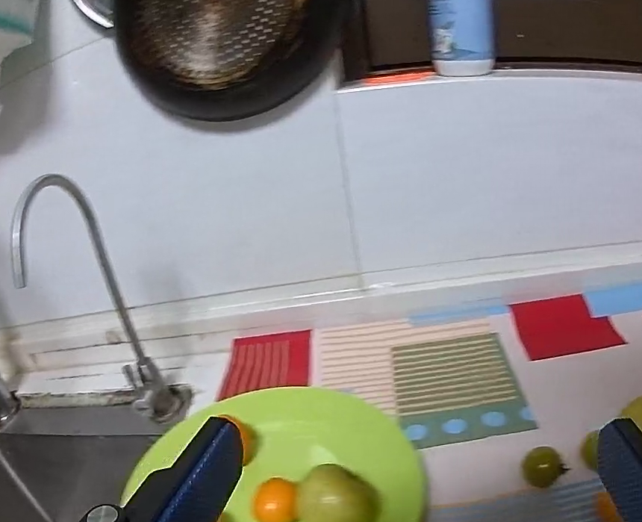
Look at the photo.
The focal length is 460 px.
At what distance from the camera does the soap bottle at <459, 4> appear?
[a] 11.4 cm
[b] 65.3 cm
[c] 20.4 cm
[d] 36.5 cm
[d] 36.5 cm
From where this photo was taken, how far away is the green apple at <337, 502>?
[a] 23.9 cm
[b] 13.3 cm
[c] 4.1 cm
[d] 7.4 cm
[a] 23.9 cm
How far off is point <95, 361> from whoever took this picture?
[a] 114.8 cm
[b] 52.5 cm
[b] 52.5 cm
